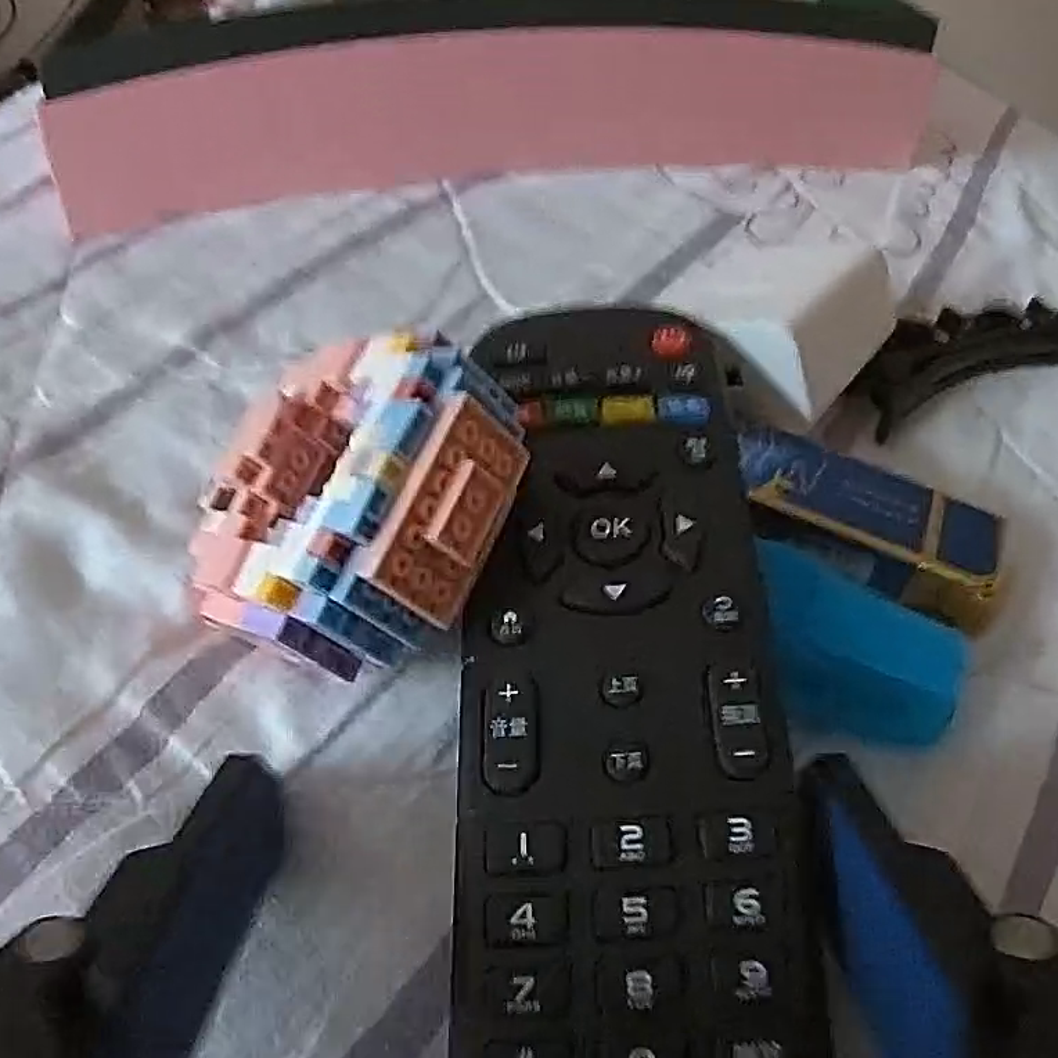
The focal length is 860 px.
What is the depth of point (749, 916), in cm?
8.7
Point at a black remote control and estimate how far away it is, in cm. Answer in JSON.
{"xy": [637, 997], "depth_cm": 8.4}
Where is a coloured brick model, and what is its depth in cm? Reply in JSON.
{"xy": [360, 497], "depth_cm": 10.5}
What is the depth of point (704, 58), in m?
0.219
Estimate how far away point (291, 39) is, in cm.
19.1
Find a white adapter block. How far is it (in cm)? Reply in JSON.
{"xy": [799, 316], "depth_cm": 14.5}
